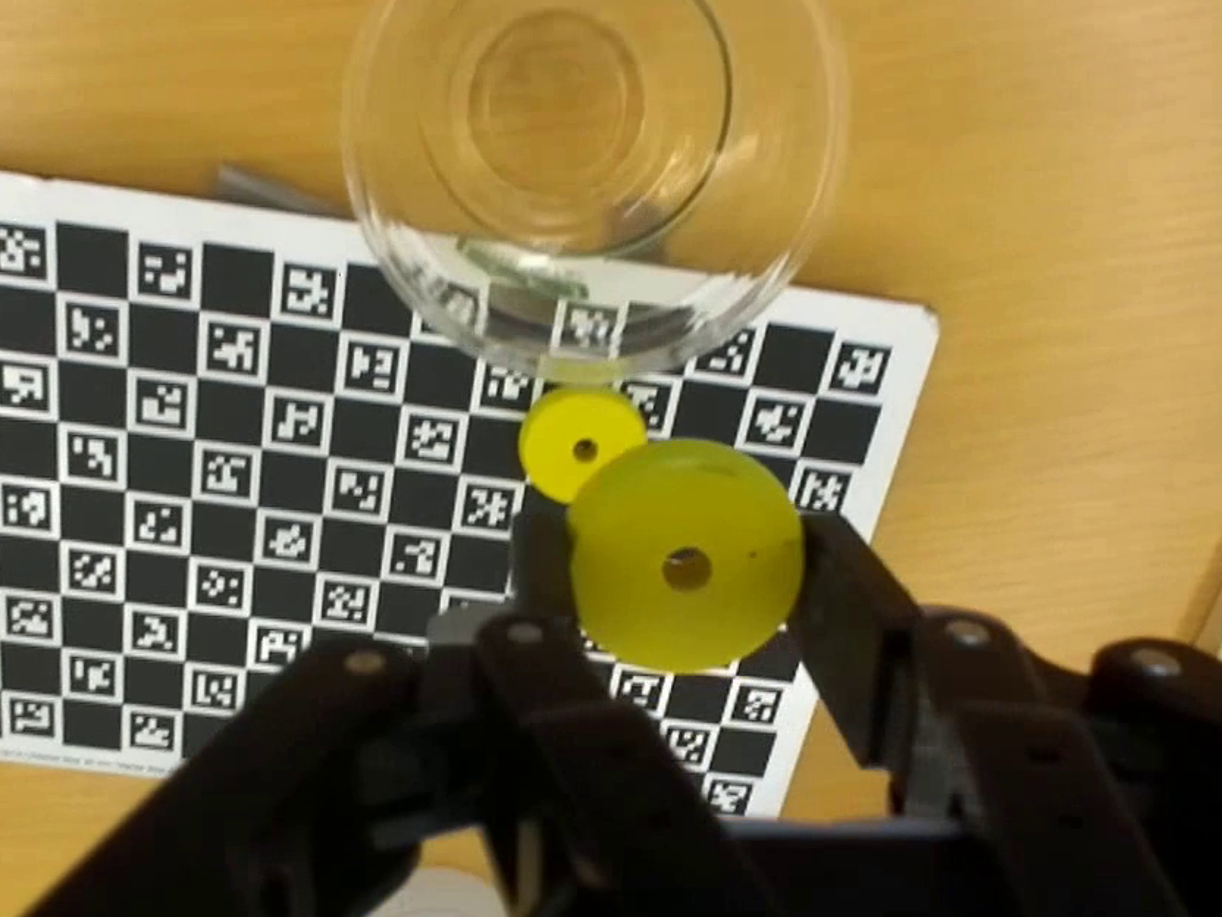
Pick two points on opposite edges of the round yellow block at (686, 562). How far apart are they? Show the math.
Physical span ≈ 3.7 cm
Edges: (677, 439), (696, 674)
Span in pixels = √((696 − 677)² + (674 − 439)²) = 236 px
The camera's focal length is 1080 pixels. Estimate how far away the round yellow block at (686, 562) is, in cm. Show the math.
Depth = focal length × physical span / span in pixels = 1080 × 3.7 / 236 = 16.9 cm
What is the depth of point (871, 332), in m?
0.31
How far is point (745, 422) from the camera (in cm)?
31.8
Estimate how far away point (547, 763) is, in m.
0.10
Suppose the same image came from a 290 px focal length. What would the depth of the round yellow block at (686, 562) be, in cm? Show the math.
Depth = focal length × physical span / span in pixels = 290 × 3.7 / 236 = 4.5 cm
